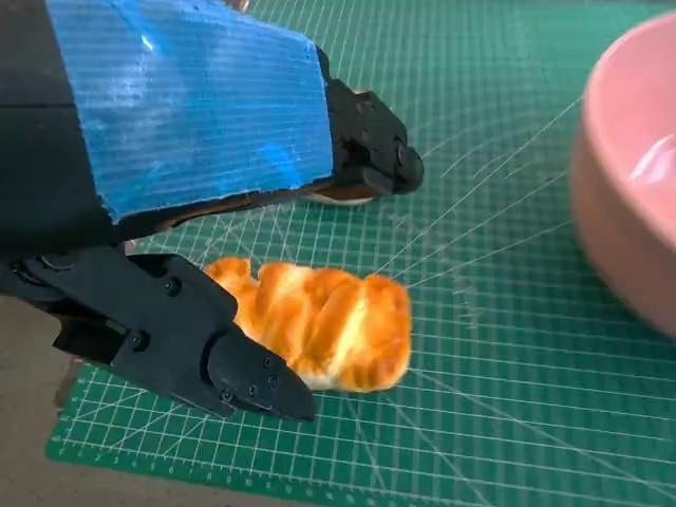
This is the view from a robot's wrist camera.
Point 485,167 sits 29 centimetres from the camera.
Between point 416,128 and point 485,167, the distance is 6 centimetres.
The depth of point 544,134 is 30 centimetres.
